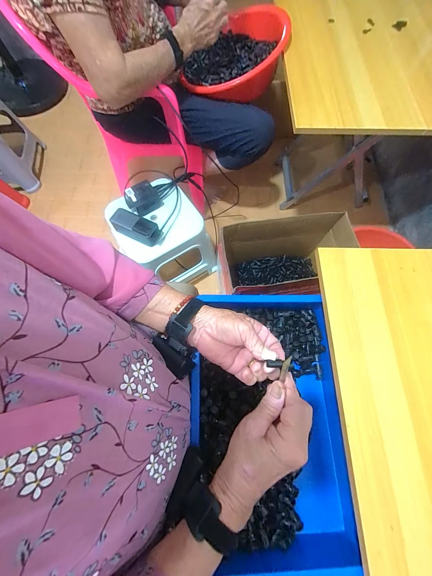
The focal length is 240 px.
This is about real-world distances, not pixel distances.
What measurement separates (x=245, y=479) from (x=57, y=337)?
0.234 metres

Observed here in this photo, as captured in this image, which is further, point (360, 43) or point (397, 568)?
point (360, 43)

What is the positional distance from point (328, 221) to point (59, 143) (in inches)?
57.41

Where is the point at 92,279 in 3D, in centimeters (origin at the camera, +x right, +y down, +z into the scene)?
(-15.1, -1.1, 29.2)

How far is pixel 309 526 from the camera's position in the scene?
14.06 inches

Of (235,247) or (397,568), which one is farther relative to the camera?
(235,247)

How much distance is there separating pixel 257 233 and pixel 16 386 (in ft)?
2.247

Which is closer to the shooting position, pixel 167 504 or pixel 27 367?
pixel 27 367

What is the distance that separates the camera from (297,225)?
2.390 ft

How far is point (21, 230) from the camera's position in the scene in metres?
0.224

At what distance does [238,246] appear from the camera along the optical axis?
0.811m

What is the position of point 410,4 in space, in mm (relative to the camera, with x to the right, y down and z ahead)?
(554, -810, 683)

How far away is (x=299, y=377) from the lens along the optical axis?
1.398 feet

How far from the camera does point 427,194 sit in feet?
3.013

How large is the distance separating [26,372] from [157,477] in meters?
0.182

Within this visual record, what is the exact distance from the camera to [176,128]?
0.691m

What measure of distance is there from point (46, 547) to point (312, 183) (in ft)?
3.585

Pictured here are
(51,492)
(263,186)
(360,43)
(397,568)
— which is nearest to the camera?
(51,492)

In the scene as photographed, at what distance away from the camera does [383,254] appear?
0.425 meters

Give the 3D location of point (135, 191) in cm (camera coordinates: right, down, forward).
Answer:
(-23.9, -28.7, 71.3)

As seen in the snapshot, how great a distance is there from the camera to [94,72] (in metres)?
0.505

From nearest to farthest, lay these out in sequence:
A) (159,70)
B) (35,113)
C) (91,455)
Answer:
1. (91,455)
2. (159,70)
3. (35,113)

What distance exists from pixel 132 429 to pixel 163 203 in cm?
65.6
